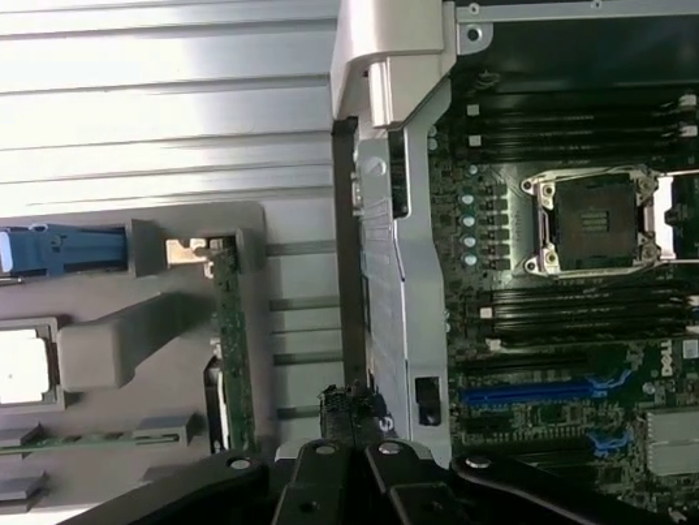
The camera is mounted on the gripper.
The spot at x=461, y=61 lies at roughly 21.1 centimetres from the camera.
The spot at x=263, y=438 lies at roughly 36.9 centimetres from the camera.
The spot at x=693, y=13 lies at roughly 21.3 centimetres from the camera.
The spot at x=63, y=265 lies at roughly 23.8 centimetres from the camera.
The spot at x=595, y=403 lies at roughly 37.1 centimetres from the camera.
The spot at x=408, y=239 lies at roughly 21.7 centimetres from the camera.
